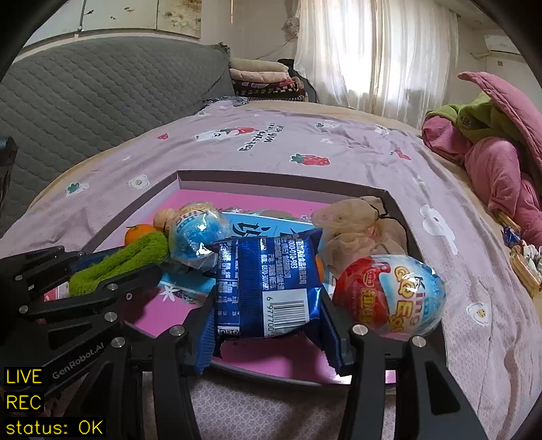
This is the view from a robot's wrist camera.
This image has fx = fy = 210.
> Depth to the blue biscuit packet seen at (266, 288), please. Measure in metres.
Estimated at 0.10 m.
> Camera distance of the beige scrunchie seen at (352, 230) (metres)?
I'd estimate 0.15 m.
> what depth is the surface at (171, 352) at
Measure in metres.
About 0.06 m from the camera.
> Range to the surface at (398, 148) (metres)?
Close to 0.48 m.
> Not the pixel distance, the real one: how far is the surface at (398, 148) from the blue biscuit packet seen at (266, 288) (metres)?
Close to 0.60 m.
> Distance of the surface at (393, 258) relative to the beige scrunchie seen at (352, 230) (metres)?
Estimated: 0.05 m.
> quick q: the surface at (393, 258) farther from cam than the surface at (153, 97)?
no
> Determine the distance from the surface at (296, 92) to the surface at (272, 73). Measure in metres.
Roughly 0.29 m in a straight line.
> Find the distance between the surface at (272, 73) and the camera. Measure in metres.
Approximately 1.38 m.
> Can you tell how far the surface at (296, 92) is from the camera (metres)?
It's 1.54 m away.
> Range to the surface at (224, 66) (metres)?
Maybe 1.25 m.
